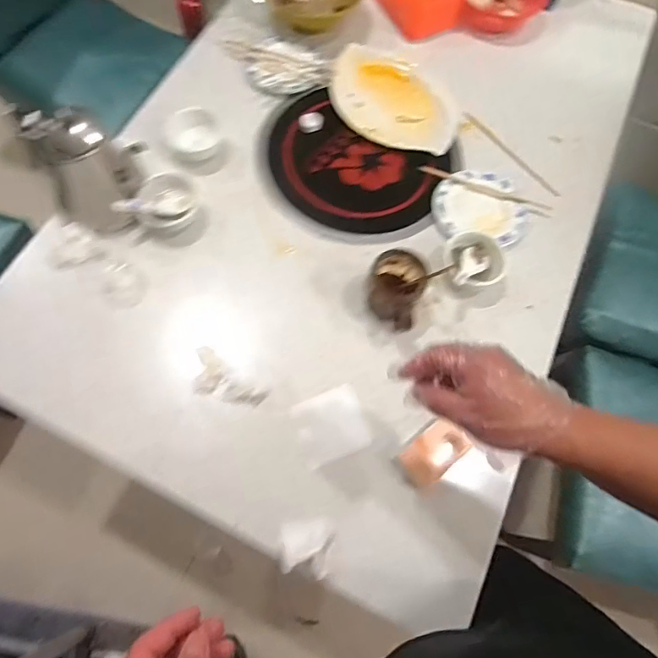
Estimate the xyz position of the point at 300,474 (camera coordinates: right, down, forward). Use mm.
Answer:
(-40, 194, 674)

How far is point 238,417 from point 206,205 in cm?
35.5

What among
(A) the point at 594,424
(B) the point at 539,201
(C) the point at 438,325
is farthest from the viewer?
(B) the point at 539,201

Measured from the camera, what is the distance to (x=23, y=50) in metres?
1.196

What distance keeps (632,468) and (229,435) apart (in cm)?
46.4

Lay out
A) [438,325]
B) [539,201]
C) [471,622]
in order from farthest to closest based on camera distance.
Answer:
[539,201]
[438,325]
[471,622]

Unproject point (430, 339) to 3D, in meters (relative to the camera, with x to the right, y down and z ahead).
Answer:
(0.154, 0.015, 0.768)

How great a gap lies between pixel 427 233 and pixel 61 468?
1255mm

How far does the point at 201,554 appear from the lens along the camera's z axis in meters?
1.285

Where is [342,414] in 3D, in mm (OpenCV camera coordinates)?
(18, 120, 704)

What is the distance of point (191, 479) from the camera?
0.650m

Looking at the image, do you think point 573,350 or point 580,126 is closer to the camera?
point 580,126

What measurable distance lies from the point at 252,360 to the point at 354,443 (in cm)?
18.5

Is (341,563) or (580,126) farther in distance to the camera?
(580,126)

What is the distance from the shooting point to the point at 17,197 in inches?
61.94

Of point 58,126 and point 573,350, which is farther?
point 573,350

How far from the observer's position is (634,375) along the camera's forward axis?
1.132 m

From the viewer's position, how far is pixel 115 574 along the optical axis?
143.1 centimetres

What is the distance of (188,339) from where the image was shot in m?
0.713

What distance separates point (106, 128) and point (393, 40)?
2.278 ft

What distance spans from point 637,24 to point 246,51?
80.3cm

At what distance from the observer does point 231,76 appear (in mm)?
828

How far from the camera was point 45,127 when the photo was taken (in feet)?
2.091
